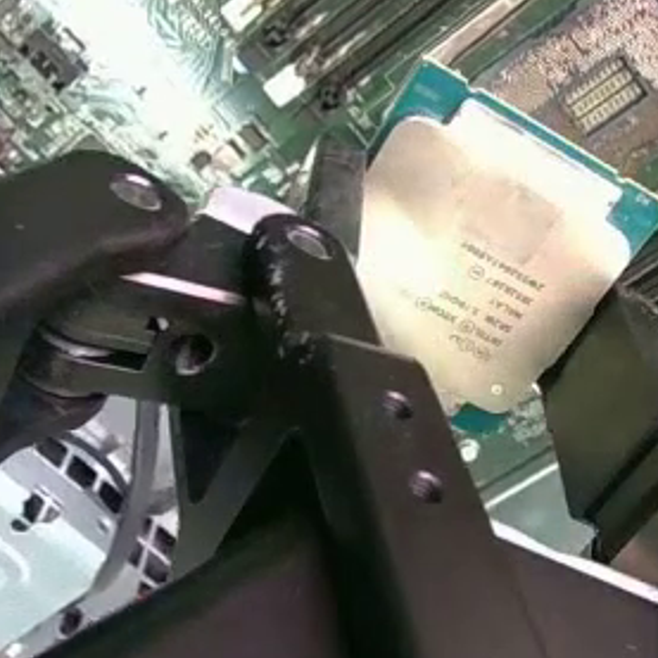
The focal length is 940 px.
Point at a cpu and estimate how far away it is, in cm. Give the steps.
Position in the image: (511, 274)
Endpoints: (368, 163), (581, 327)
Apparent size = √((581 - 368)² + (327 - 163)²) = 269 px
True size ≈ 4.3 cm
Distance from the camera = focal length · true size / apparent size = 940 · 4.3 / 269 = 15.0 cm
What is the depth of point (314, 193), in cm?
13.5
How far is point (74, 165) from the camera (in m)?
0.103
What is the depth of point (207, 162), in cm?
26.4
